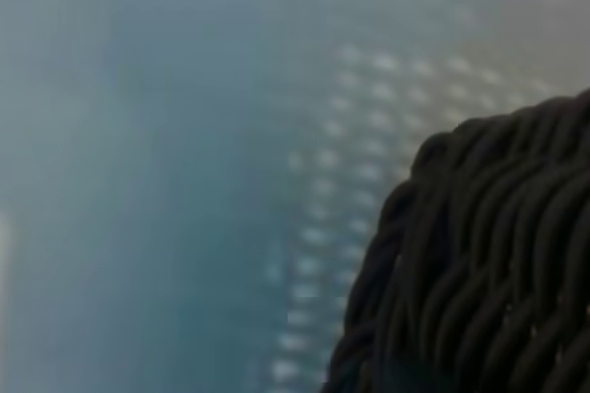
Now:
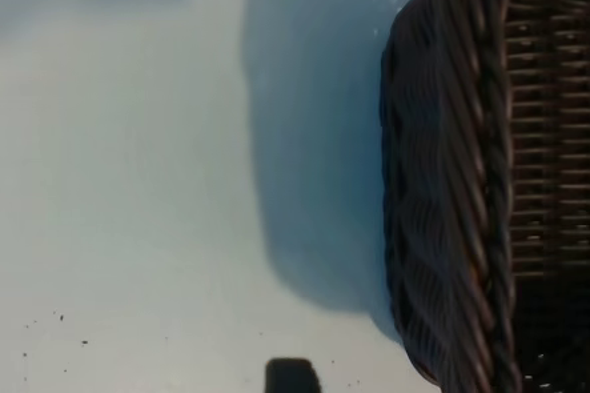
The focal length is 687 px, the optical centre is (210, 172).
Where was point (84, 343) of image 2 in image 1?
out of view
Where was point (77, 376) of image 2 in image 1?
out of view
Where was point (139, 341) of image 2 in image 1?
out of view
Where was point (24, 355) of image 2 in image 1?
out of view
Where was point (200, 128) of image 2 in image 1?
[51, 254]
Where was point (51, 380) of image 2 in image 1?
out of view
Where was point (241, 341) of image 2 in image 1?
out of view
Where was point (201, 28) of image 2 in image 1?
[91, 97]
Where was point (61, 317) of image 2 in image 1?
out of view
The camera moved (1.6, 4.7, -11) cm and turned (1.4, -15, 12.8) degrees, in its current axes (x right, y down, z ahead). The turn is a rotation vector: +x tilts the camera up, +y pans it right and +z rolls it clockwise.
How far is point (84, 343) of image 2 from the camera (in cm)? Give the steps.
Same point in image 1: out of view, so can't triangulate
Estimated depth ≈ 28.7 cm
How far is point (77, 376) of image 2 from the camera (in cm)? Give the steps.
Same point in image 1: out of view, so can't triangulate
Estimated depth ≈ 28.8 cm
